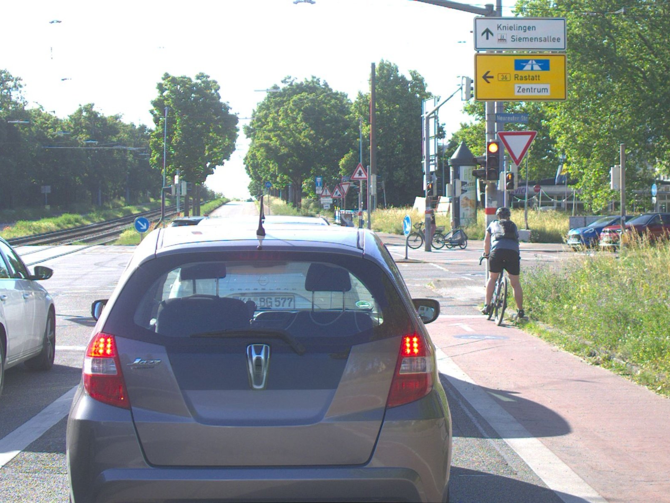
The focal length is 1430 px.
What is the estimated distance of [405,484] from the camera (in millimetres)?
5883

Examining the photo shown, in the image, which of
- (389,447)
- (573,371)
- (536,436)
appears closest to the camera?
(389,447)

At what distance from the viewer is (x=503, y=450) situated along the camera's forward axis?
9.82 meters

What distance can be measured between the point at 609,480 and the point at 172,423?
3.70 metres

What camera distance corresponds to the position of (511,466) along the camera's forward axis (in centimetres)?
919

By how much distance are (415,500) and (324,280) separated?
1.76 metres

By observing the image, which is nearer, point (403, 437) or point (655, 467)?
point (403, 437)

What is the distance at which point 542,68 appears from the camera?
30.1 m

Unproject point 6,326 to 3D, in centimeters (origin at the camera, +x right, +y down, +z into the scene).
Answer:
(-271, 61, 1182)

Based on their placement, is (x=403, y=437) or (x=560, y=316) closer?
(x=403, y=437)

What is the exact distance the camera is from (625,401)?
12.7m

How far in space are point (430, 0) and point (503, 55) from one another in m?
1.98

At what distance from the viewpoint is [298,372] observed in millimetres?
5849

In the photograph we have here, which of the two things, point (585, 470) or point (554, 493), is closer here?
point (554, 493)

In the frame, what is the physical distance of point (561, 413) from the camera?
11.7 meters

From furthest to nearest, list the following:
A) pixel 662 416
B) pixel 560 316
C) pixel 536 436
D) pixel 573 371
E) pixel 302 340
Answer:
pixel 560 316 > pixel 573 371 > pixel 662 416 > pixel 536 436 > pixel 302 340

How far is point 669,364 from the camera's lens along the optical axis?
14.2m

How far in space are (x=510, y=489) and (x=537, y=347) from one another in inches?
362

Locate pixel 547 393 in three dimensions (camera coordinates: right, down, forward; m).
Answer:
(1.94, 1.29, 13.12)

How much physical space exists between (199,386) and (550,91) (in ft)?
82.9

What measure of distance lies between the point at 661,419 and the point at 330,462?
6.33 meters

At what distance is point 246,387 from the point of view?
5.90 m

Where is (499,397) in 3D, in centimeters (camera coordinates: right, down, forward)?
(147, 129, 1278)
